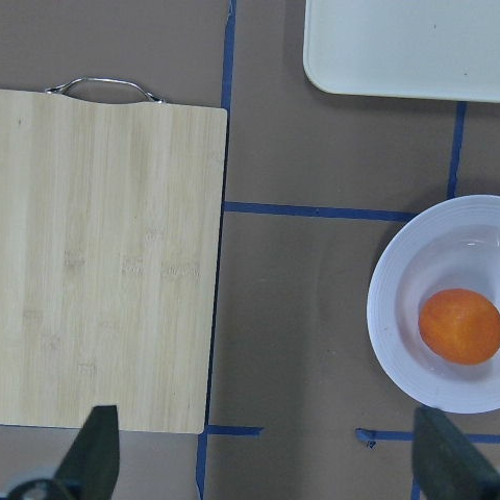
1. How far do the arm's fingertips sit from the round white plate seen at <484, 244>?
426 millimeters
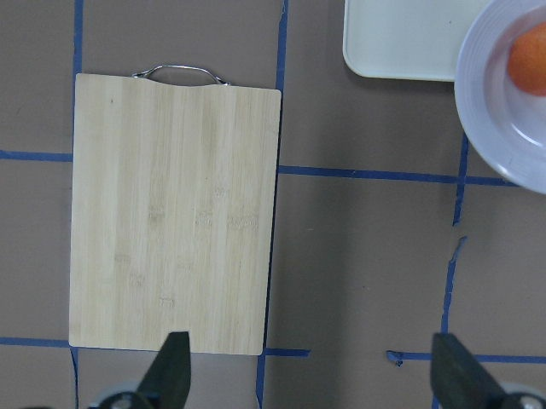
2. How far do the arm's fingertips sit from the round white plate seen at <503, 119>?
409 millimeters
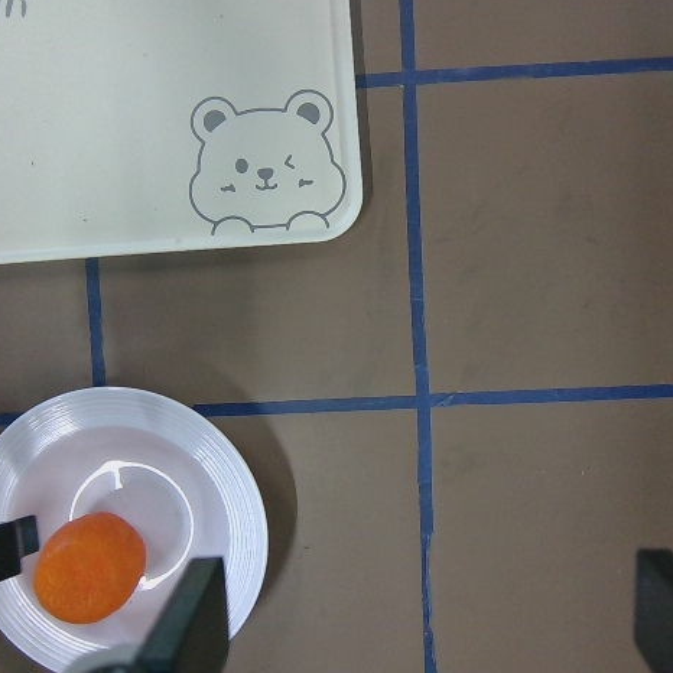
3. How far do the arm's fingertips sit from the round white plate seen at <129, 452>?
396 millimeters
